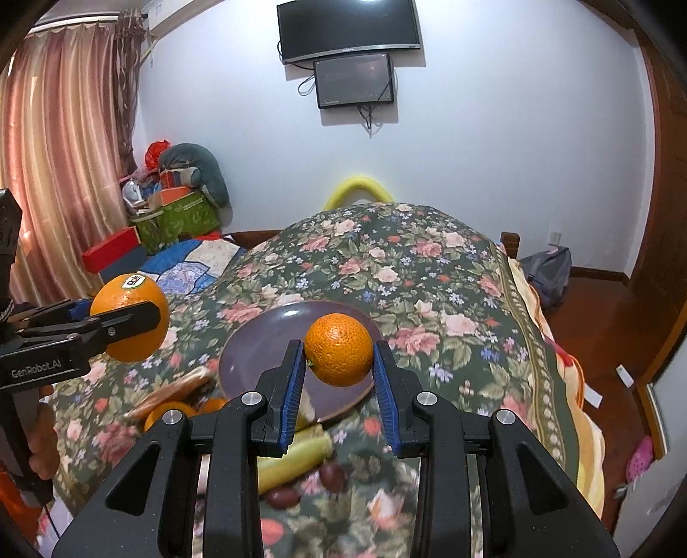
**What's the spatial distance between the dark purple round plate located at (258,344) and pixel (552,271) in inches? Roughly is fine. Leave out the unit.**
55

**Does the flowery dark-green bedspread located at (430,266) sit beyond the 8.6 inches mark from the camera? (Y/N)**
Y

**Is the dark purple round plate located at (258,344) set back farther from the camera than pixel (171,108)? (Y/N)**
N

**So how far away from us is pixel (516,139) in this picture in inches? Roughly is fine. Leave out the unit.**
40

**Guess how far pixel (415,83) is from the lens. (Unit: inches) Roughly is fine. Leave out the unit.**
40

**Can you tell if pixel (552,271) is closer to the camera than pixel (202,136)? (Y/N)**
Y

